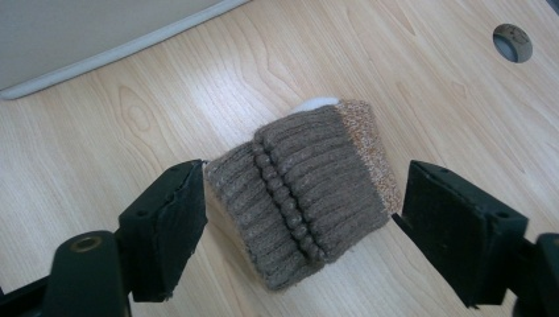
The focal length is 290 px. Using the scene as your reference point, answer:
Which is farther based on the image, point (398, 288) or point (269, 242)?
point (398, 288)

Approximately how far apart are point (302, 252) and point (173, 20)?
0.218 meters

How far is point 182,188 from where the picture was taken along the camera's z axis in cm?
7.9

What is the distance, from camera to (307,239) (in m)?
0.151

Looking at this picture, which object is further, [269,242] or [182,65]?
[182,65]

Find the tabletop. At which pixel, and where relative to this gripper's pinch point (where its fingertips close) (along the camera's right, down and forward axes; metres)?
(99, 132), offset (-0.152, -0.027, 0.114)

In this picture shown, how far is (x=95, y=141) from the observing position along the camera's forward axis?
0.225 m

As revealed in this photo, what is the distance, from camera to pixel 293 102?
260 mm

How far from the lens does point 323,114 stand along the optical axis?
183 millimetres

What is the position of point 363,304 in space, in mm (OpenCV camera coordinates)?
(67, 117, 227)

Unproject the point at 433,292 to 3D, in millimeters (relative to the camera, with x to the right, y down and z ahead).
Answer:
(129, 113, 239)

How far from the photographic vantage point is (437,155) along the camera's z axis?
10.64 inches

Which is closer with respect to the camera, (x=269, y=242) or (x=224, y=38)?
(x=269, y=242)

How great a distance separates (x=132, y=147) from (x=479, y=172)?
0.313 m

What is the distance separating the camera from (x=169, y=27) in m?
0.248

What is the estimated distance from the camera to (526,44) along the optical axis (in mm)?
321

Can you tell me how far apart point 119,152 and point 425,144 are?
269mm

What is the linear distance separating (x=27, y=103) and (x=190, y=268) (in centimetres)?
18.1
